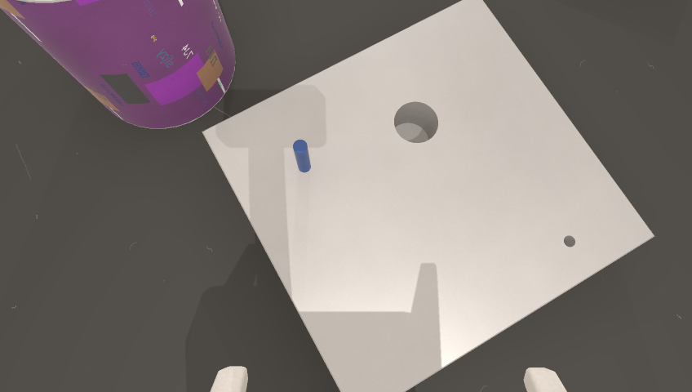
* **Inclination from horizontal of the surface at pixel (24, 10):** 90 deg
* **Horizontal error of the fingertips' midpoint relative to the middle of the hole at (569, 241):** 9.7 cm
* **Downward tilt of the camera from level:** 75 deg
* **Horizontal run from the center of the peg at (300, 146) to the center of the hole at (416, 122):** 5.4 cm
